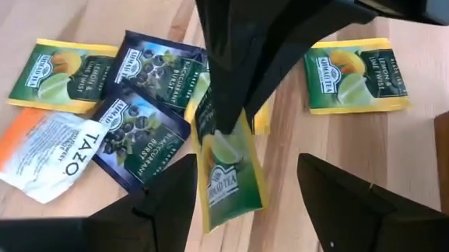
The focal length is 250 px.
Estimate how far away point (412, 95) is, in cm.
20.1
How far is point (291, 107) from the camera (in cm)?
20.1
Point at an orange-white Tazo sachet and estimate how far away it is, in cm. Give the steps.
Location: (39, 157)
Edge pixels: (20, 189), (61, 112)
Apparent span = √((61 − 20)² + (189 − 112)²) = 87 px
Physical span ≈ 6.1 cm
Distance from the camera = focal length × physical span / apparent span = 250 × 6.1 / 87 = 17.5 cm
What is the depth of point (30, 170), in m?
0.180
